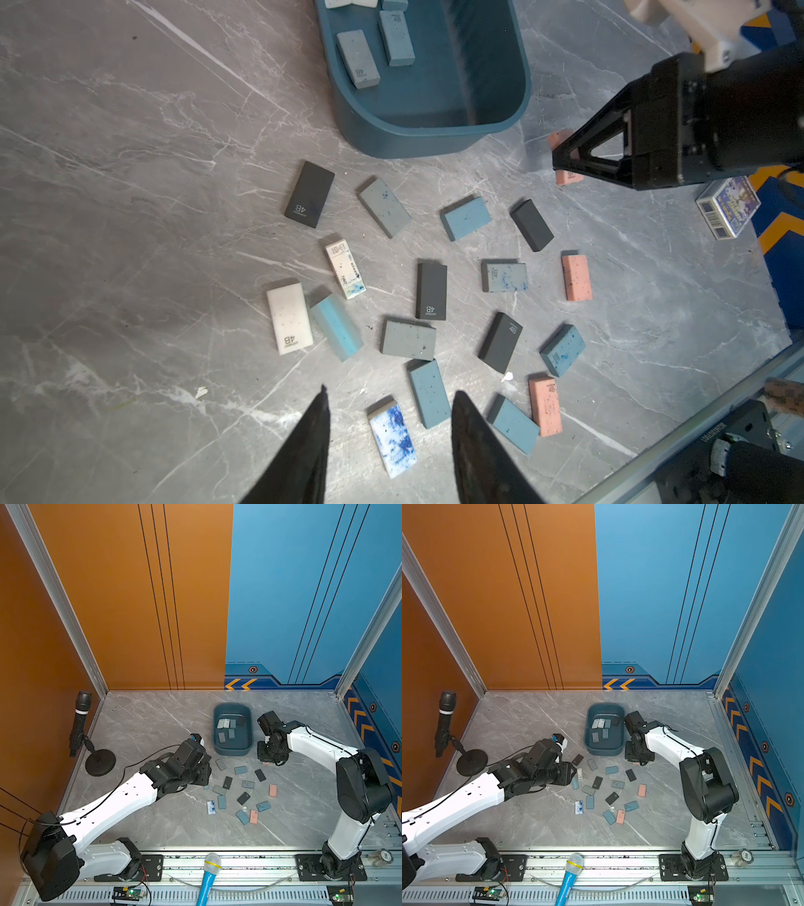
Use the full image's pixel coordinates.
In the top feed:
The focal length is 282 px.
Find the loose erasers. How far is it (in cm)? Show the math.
Pixel: (431, 290)
Opposite edges: (431, 319), (432, 260)
Apparent span = sqrt((432 - 431)^2 + (319 - 260)^2) = 59 px
Actual span ≈ 4.7 cm
Distance from the camera = focal length * actual span / apparent span = 282 * 4.7 / 59 = 22.5 cm
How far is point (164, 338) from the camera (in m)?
0.190
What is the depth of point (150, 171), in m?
0.200
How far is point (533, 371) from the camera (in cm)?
27.0
